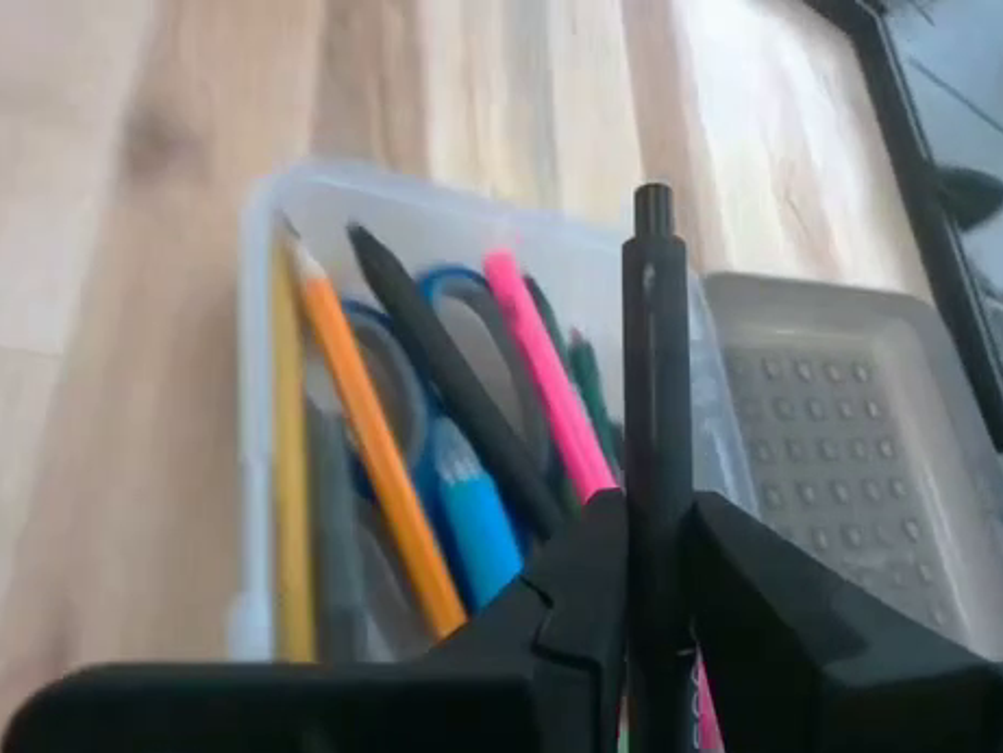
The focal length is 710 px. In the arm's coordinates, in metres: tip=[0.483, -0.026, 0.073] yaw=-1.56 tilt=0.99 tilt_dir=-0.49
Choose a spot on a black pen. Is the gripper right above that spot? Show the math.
Black pen: at (655, 373)
Going straight down, the gripper lands at: (461, 587)
Error right in the image ≈ -0.011 m (measured in the arm's xy plane; from this camera angle, the point appears right of the landing spot)
Error up in the image ≈ 0.016 m
Image right, in the arm's axes = (cos(yaw), sin(yaw)) = (cos(-1.56), sin(-1.56)) = (0.011, -1.000)
Image up, in the arm's axes = (-sin(yaw), cos(yaw)) = (1.000, 0.011)
Move = error right × image right + error up × image up = -0.011 × (0.011, -1.000) + 0.016 × (1.000, 0.011) = (0.016, 0.011) m
New position = tip + move = (0.483, -0.026) + (0.016, 0.011) = (0.499, -0.015) m
Length of the move = √(0.016² + 0.011²) = 0.019 m
Lined up (within 0.02 m)? 0.019 < 0.02, so yes
